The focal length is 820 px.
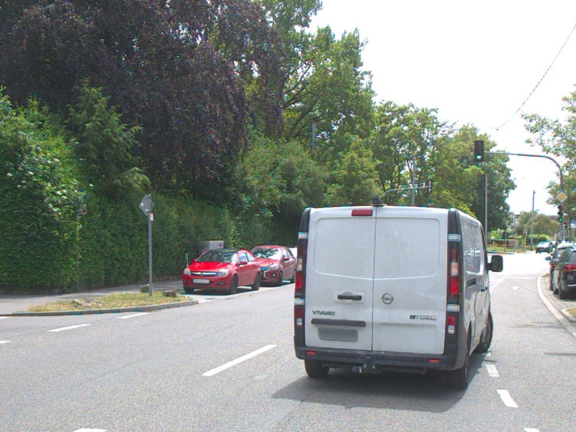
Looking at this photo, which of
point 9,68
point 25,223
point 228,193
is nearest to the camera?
point 25,223

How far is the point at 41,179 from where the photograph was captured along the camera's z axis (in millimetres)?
23858

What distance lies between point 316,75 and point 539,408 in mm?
49832

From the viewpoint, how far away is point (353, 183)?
153ft

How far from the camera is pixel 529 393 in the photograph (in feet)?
29.5

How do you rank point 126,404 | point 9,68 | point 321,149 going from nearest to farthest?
1. point 126,404
2. point 9,68
3. point 321,149

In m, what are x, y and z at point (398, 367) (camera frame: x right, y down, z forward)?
(1.15, 1.50, 8.59)

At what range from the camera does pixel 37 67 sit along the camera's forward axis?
34740mm

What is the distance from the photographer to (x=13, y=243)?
23.3 metres

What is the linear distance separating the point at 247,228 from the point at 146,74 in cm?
1069

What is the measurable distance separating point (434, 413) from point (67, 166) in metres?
20.0

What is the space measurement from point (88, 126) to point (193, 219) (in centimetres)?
855

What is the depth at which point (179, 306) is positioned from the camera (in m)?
21.2

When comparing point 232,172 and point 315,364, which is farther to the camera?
point 232,172

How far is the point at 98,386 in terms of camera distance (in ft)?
29.3

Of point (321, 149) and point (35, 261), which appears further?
point (321, 149)

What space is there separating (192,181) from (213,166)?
3.34 m

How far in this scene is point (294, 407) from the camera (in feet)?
25.7

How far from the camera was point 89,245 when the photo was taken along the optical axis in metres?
25.7

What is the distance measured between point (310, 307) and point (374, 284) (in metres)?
0.75

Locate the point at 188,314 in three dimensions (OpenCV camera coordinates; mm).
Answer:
(-2277, 2140, 18535)

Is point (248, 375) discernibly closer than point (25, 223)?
Yes

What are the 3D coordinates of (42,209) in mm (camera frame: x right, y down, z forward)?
(-7178, -172, 23660)
